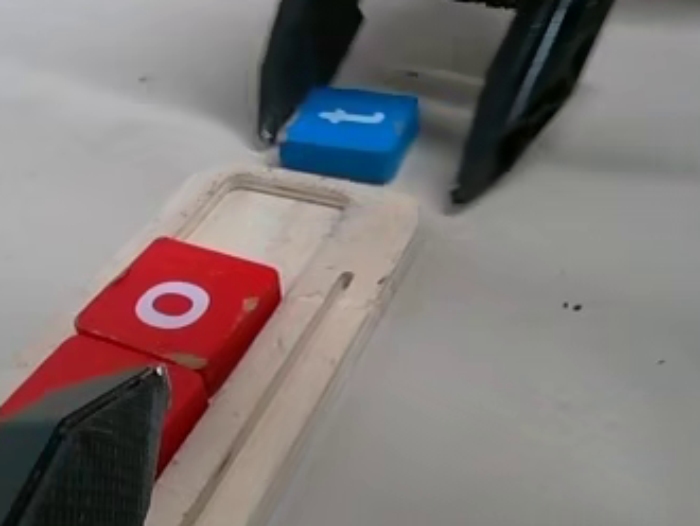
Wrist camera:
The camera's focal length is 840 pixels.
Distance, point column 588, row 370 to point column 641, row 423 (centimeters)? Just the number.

1.6

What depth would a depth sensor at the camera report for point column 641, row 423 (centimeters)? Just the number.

15.2

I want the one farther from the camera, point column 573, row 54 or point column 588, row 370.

point column 573, row 54

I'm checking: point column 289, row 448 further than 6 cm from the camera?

Yes.

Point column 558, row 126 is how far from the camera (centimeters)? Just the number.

23.5

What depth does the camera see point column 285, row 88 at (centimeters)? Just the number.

23.9

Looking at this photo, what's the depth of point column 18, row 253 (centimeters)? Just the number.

20.4

